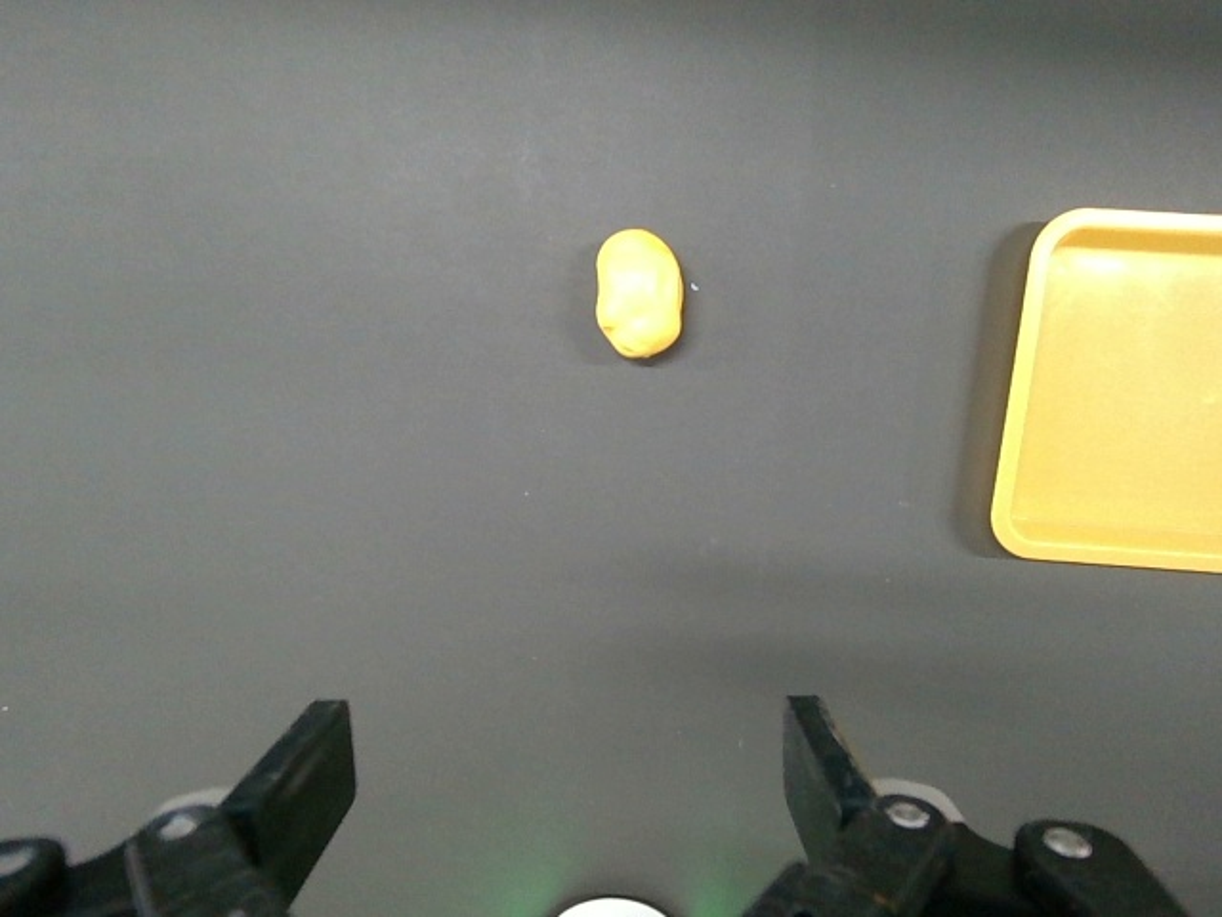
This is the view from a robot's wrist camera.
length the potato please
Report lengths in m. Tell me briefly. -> I make the potato about 0.095 m.
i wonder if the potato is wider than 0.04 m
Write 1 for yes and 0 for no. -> 1
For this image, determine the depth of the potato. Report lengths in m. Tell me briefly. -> Close to 0.535 m.
